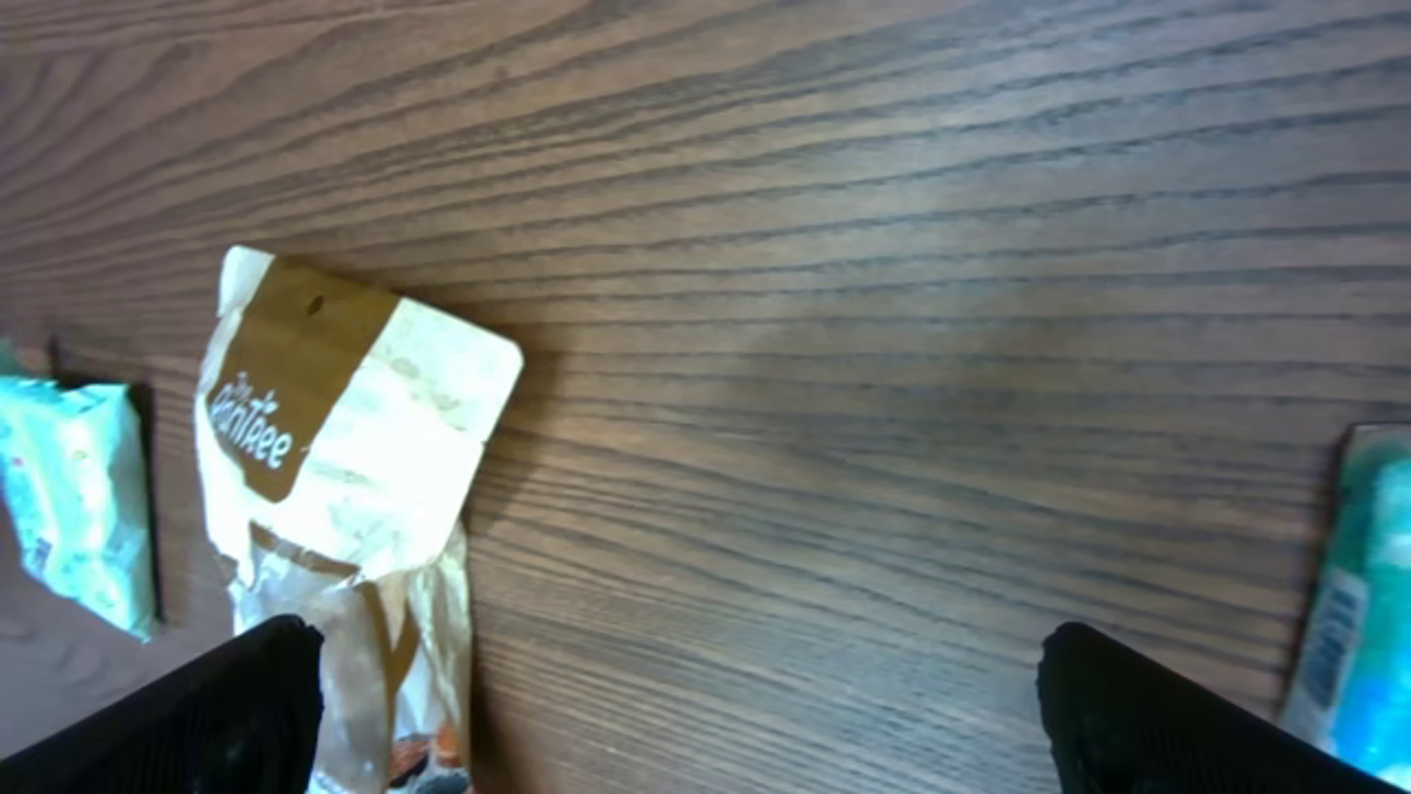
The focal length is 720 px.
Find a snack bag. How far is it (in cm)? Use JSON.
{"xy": [356, 384], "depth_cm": 19.9}
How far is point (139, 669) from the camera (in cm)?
35.5
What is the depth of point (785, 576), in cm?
20.4
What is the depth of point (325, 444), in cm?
19.5
